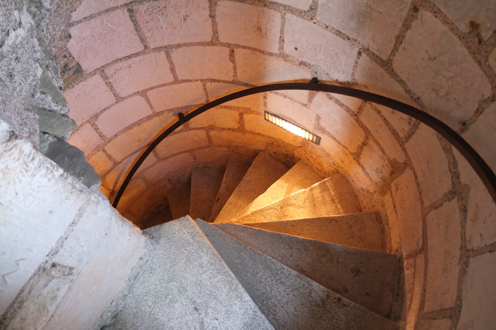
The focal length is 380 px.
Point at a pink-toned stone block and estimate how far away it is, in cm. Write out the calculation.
Position in the image: (103, 40)
Edges: (70, 51), (133, 29)
Size in the image = sqrt((133 - 70)^2 + (51 - 29)^2) = 67 px
Real size ≈ 33.4 cm
Distance = focal length * real size / size in the image = 380 * 33.4 / 67 = 189.4 cm
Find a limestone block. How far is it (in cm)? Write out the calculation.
Position in the image: (440, 71)
Edges: (411, 23), (469, 116)
Size in the image = sqrt((469 - 411)^2 + (116 - 23)^2) = 110 px
Real size ≈ 40.0 cm
Distance = focal length * real size / size in the image = 380 * 40.0 / 110 = 138.2 cm
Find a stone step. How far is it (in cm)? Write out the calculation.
Position in the image: (329, 265)
Edges: (216, 223), (402, 299)
Size in the image = sqrt((402 - 216)^2 + (299 - 223)^2) = 201 px
Real size ≈ 98.4 cm
Distance = focal length * real size / size in the image = 380 * 98.4 / 201 = 186.0 cm
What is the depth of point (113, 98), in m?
2.197
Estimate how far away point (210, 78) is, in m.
2.308
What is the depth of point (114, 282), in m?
1.351
